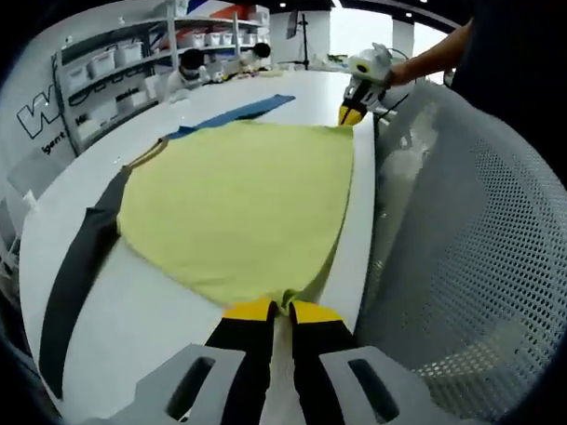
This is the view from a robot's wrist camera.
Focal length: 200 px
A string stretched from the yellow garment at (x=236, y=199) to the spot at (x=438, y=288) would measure 0.217 meters.
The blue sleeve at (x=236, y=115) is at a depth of 0.470 meters.
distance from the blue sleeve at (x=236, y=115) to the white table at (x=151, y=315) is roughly 0.488 meters
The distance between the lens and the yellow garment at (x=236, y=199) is 0.230 meters.
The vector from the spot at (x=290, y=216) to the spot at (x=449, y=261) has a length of 0.157 meters.
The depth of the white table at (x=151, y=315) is 0.130 meters.
